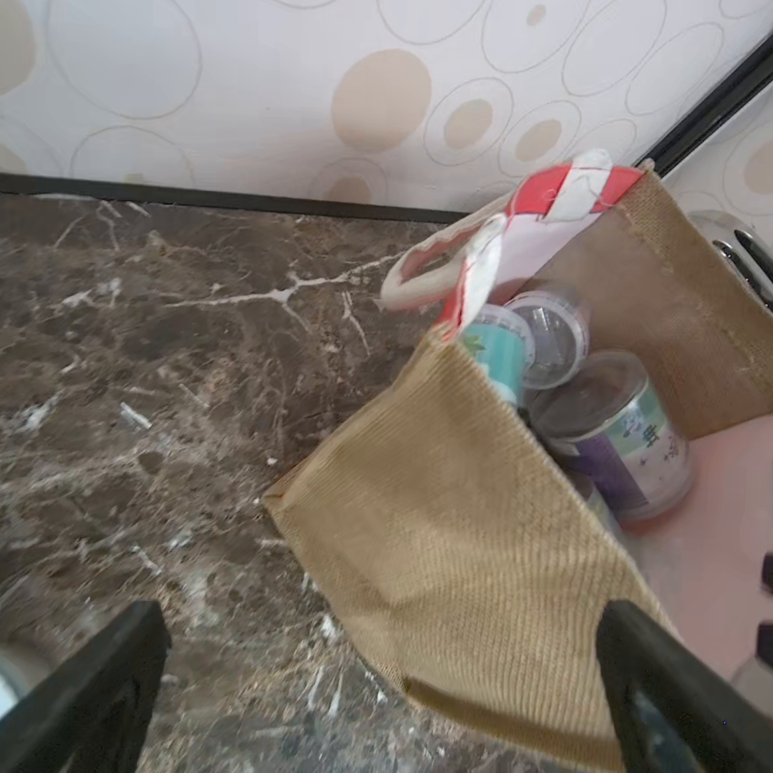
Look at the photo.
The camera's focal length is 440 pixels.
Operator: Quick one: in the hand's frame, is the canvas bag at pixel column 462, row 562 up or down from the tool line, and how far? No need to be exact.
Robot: Down by 7 cm
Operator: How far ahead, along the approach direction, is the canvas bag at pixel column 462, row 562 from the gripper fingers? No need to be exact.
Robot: Approximately 8 cm
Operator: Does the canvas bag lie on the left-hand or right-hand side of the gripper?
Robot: Right
